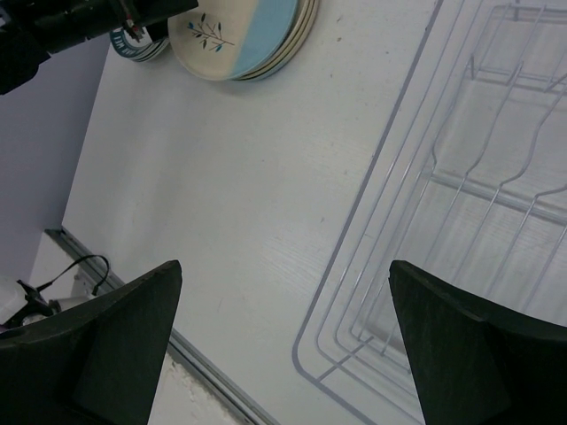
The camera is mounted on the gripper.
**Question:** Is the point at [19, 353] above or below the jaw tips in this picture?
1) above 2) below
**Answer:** 2

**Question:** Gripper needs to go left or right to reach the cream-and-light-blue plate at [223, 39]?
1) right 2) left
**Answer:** 2

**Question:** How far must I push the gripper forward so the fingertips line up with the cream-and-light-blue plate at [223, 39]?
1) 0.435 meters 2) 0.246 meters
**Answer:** 1

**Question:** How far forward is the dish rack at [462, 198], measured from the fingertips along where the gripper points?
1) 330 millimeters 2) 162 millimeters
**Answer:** 2

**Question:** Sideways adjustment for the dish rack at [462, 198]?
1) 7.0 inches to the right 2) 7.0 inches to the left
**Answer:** 1

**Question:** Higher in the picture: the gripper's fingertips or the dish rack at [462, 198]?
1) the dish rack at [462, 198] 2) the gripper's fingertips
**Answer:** 1

